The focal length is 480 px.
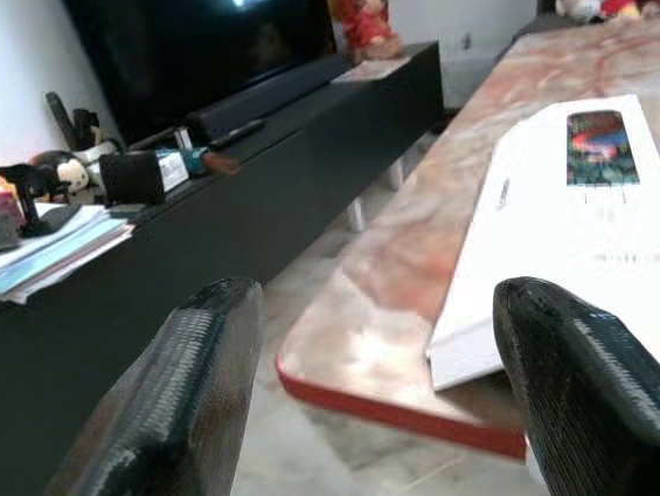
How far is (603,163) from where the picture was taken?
28.0 centimetres

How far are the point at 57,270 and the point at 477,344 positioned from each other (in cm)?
76.5

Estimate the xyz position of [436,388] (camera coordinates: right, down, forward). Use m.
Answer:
(0.046, 0.060, 0.203)

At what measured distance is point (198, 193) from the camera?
3.353 feet

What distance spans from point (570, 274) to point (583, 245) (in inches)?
0.91

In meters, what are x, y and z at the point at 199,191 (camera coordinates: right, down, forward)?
(-0.276, -0.120, 1.024)

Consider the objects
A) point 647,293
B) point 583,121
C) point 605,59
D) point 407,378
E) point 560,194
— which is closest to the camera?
point 647,293

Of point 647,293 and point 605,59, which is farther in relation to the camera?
point 605,59

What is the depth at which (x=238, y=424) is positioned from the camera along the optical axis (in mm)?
81

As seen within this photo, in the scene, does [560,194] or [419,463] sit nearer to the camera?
[560,194]

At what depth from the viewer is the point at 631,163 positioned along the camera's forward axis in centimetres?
27.2

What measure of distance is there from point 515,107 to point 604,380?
0.523 metres

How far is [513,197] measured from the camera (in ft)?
0.963

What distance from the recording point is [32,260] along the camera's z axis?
761 mm

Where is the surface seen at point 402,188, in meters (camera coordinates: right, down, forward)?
(0.061, -0.050, 0.401)

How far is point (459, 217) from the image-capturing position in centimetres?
33.5

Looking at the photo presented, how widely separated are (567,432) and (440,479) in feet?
3.213

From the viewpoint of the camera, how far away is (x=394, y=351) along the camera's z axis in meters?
0.236

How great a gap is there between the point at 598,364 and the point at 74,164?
4.074 ft

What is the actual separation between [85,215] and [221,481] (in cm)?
90.1

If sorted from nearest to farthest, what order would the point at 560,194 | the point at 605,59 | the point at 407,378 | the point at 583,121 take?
the point at 407,378, the point at 560,194, the point at 583,121, the point at 605,59

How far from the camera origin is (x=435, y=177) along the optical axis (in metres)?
0.403

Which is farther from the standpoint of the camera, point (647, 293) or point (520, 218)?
point (520, 218)
